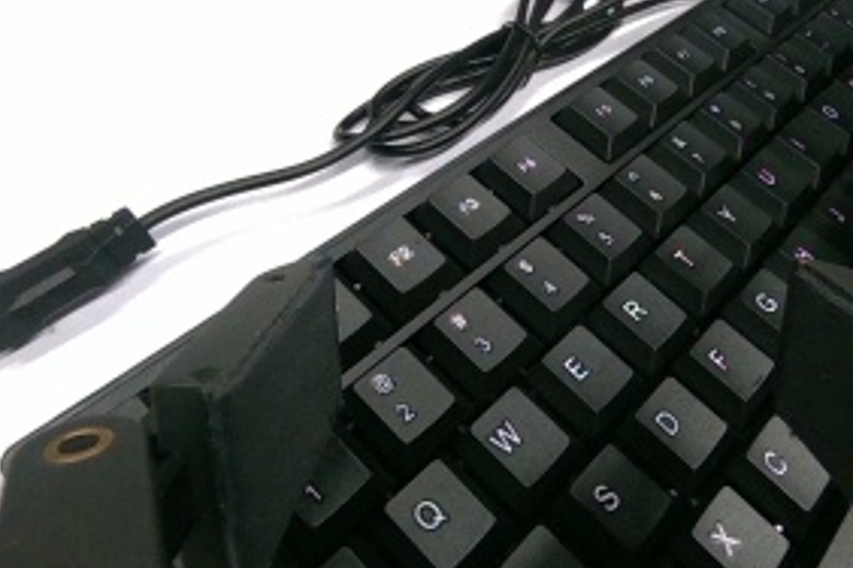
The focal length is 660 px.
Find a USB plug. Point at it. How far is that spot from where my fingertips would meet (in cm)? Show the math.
Where the fingertips would meet: pixel (557, 300), depth ≈ 11.4 cm
USB plug: pixel (13, 303), depth ≈ 12.4 cm
Forward = object depth - fingertip depth = 12.4 - 11.4 = 1.0 cm
Right of the fingertips ≈ -10.3 cm
Down from the fingertips ≈ 0.1 cm
Straight-line distance = √(forward² + right² + down²) = √(1.0² + (-10.3)² + 0.1²) = 10.3 cm
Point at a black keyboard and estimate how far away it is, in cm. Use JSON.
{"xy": [570, 475], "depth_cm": 11.5}
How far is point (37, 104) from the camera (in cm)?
16.5
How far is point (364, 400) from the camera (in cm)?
11.2
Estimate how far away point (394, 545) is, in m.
0.102
